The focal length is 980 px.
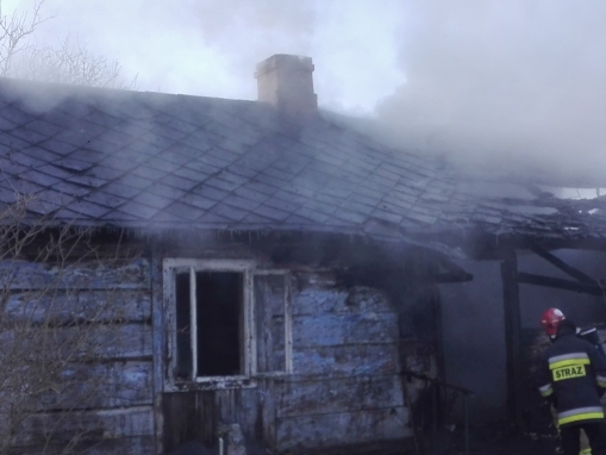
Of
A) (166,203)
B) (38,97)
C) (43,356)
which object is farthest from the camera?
(38,97)

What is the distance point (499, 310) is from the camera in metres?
12.9

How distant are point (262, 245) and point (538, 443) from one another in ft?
13.0

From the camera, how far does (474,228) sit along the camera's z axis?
10.0 metres

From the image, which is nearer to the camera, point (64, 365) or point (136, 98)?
point (64, 365)

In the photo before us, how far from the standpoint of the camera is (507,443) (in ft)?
35.5

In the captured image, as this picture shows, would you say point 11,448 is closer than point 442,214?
Yes

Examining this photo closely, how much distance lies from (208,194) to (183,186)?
28cm

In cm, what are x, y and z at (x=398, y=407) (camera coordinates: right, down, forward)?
(99, 187, 1005)

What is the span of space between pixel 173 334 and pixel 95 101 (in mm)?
3791

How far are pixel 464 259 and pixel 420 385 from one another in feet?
4.65

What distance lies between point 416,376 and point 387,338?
52cm

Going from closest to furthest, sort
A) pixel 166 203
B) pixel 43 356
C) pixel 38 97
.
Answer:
pixel 43 356 < pixel 166 203 < pixel 38 97

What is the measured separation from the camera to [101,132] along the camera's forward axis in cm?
1080

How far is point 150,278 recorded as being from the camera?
905 cm

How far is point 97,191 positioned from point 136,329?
51.5 inches

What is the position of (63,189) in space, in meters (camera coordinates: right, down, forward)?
(-2.13, -0.33, 8.99)

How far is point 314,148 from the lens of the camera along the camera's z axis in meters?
11.9

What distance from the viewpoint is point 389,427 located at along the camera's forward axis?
9.98 m

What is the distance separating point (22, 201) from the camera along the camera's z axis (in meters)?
7.76

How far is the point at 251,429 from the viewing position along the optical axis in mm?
9306

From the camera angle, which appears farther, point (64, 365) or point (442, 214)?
point (442, 214)

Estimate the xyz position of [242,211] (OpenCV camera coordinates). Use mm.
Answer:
(-563, -146, 9303)
